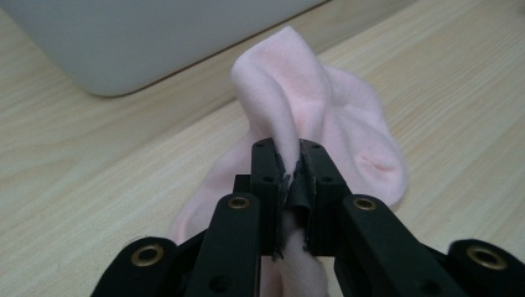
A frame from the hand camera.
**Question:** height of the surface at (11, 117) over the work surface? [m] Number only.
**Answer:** 0.000

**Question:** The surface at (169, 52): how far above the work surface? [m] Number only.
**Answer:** 0.021

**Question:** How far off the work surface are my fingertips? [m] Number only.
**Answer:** 0.030

